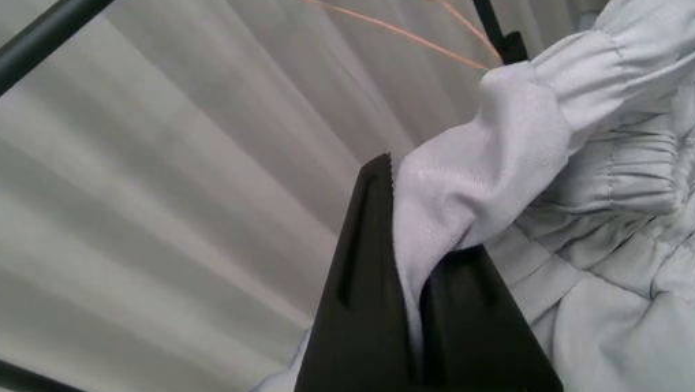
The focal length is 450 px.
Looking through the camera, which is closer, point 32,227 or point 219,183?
point 32,227

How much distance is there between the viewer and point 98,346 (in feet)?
3.577

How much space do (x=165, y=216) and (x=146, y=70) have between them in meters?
0.341

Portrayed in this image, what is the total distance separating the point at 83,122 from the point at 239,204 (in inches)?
16.04

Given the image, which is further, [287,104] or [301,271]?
[301,271]

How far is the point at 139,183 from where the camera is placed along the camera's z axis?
100.7cm

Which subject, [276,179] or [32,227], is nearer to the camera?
[32,227]

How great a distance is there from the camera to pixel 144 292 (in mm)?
1110

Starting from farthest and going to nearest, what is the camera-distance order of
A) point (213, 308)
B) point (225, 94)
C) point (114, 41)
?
point (213, 308)
point (225, 94)
point (114, 41)

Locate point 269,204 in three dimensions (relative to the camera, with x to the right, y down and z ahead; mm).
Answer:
(-209, 20, 1208)

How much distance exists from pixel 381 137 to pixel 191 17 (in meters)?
0.616

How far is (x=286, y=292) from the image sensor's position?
4.370 ft

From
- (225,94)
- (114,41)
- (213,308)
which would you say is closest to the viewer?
(114,41)

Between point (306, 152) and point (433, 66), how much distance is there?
0.478 m

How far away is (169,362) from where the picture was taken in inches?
48.21

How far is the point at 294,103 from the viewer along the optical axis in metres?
1.136

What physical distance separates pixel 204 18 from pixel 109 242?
1.813 feet

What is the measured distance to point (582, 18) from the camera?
1633 millimetres

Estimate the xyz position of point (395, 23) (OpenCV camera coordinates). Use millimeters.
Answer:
(136, -485, 1215)

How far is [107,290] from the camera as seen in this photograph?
106.6 cm

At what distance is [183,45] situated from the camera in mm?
958

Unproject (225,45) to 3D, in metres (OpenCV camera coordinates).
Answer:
(-0.277, -0.346, 1.006)

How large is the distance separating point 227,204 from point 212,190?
0.057 m
